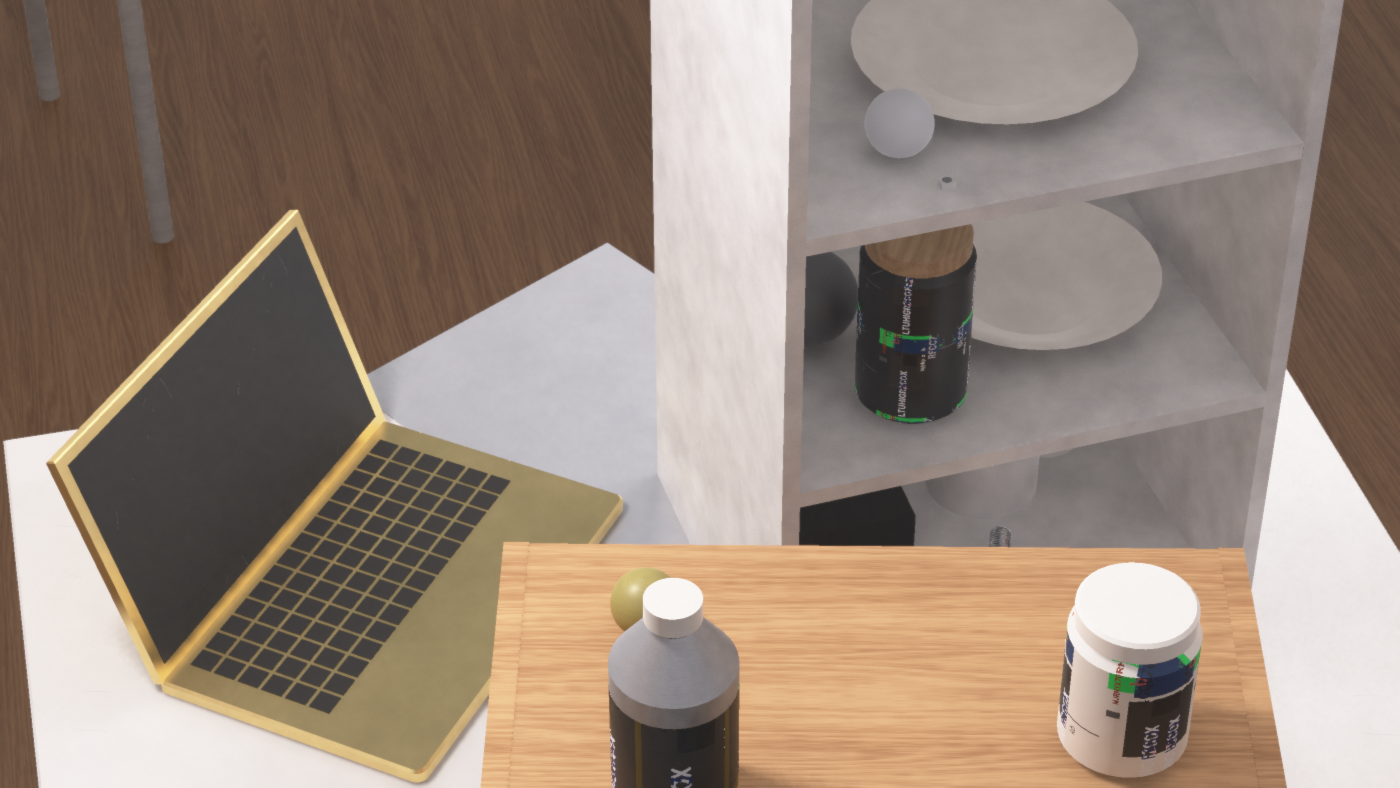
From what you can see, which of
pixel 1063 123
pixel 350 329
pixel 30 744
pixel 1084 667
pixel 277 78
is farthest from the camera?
pixel 277 78

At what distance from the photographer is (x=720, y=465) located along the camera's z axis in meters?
2.07

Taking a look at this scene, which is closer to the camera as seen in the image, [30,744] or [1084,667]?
[1084,667]

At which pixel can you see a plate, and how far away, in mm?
[1061, 278], 2099 mm

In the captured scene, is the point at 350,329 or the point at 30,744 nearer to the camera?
the point at 30,744

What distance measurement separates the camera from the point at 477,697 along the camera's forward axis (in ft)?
6.82

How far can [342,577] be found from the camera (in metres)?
2.17

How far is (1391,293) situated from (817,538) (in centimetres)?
187.5

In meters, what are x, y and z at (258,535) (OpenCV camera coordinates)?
(-0.316, 0.101, 2.175)

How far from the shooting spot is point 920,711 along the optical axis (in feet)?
5.43

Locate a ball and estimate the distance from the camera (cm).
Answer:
(899, 123), 183.9 cm

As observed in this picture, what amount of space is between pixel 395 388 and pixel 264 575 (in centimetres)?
23.6

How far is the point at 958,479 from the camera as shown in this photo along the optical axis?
2.20 metres

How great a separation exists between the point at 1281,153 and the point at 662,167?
1.402ft

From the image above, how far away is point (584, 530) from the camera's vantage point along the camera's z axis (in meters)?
2.21

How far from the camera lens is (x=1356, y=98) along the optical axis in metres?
4.16

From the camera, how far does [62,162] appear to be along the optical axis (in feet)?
13.28

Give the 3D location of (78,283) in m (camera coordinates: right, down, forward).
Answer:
(-0.787, -0.140, 3.846)

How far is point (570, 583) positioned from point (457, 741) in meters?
0.36
